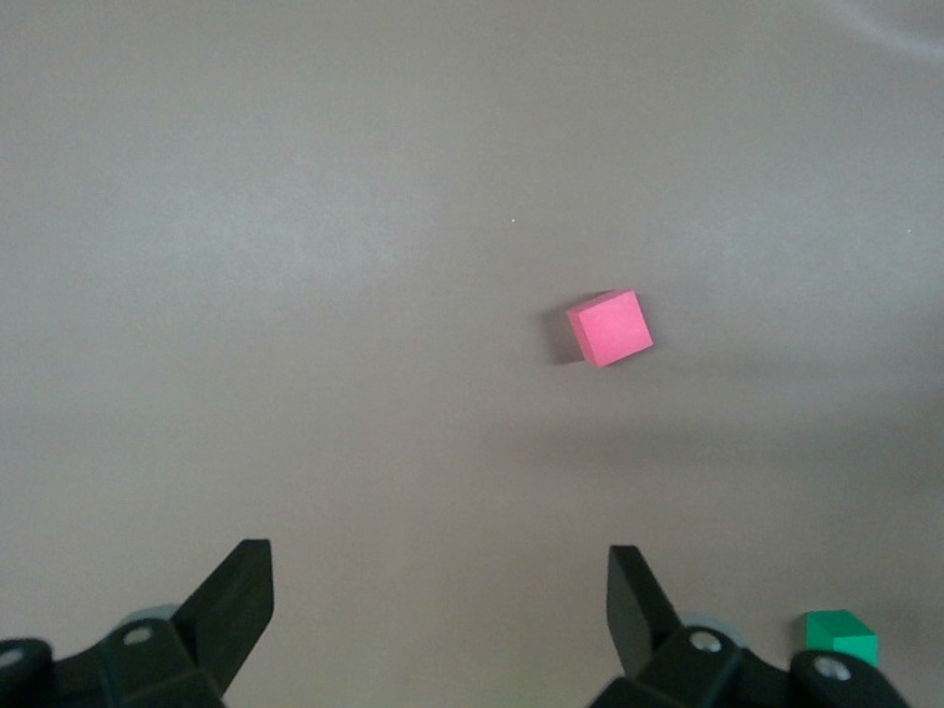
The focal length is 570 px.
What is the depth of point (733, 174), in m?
0.609
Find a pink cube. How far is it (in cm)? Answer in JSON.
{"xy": [611, 331], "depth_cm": 56.6}
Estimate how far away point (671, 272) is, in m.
0.620
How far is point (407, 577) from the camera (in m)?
0.655
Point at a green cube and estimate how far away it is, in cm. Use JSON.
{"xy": [837, 630], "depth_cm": 63.9}
